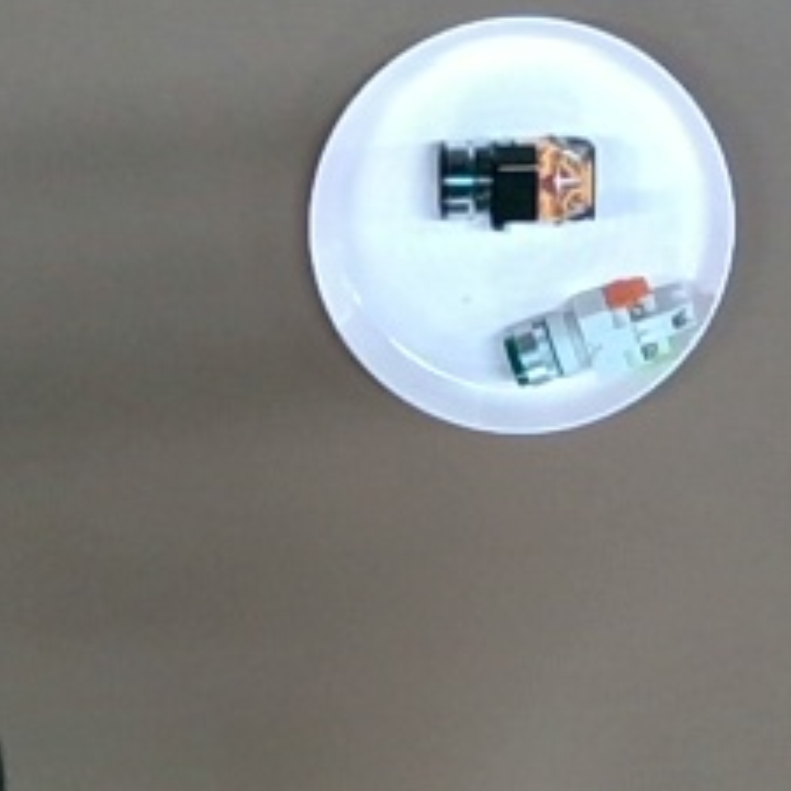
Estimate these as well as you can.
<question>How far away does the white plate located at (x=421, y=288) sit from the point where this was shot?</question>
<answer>0.610 m</answer>
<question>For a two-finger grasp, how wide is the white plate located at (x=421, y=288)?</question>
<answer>0.186 m</answer>
